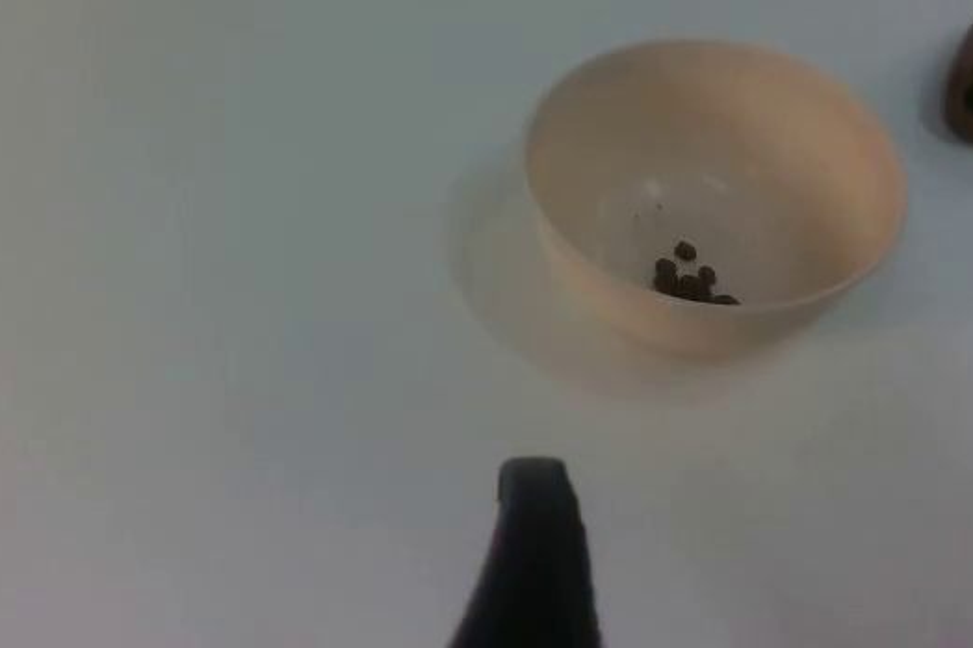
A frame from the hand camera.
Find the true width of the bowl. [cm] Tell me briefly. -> Somewhere near 14 cm.
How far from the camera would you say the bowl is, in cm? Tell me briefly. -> About 51 cm.
